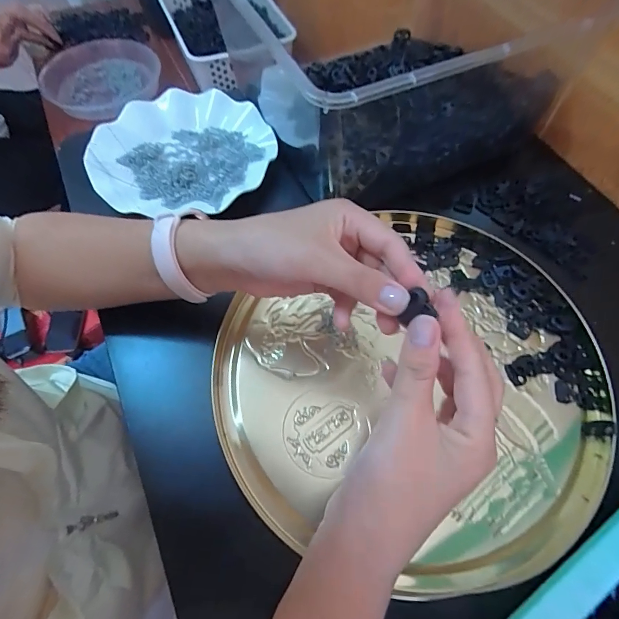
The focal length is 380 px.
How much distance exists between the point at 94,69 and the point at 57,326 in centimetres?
77.5

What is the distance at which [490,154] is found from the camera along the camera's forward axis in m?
0.411

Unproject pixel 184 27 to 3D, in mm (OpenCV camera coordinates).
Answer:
(-248, -560, 768)

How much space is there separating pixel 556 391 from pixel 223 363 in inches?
10.38

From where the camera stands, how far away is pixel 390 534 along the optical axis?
177mm

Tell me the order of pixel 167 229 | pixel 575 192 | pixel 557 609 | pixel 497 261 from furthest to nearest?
pixel 575 192 > pixel 497 261 > pixel 167 229 > pixel 557 609

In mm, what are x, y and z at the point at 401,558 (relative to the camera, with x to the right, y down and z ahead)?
(42, 114, 175)

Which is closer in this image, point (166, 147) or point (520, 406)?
point (520, 406)

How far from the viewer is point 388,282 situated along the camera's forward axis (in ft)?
0.688

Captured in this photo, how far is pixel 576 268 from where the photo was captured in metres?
0.367

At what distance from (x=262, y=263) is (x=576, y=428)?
0.863ft

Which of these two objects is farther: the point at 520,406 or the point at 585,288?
the point at 585,288

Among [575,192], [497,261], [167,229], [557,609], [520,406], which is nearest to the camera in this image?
[557,609]

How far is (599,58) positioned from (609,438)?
331mm

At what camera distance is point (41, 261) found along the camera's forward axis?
31.3cm

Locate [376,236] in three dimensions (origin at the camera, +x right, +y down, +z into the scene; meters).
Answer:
(0.040, -0.043, 0.227)

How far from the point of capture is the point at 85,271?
0.998ft

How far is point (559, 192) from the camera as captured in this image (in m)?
0.393

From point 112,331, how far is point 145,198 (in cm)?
13.7

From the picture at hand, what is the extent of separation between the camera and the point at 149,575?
0.308 m

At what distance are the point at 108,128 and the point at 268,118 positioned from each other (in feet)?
0.555

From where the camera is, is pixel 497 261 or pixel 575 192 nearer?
pixel 497 261

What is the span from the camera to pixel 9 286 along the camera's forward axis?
0.296 metres
